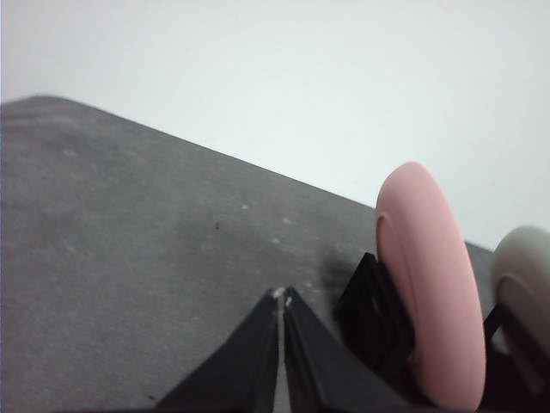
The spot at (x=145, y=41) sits 65.4 cm from the camera.
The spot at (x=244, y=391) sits 7.2 cm from the camera.
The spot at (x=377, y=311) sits 32.9 cm from the camera.
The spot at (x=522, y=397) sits 34.6 cm from the camera.
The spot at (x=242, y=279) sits 40.5 cm from the camera.
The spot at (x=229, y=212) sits 53.0 cm from the camera.
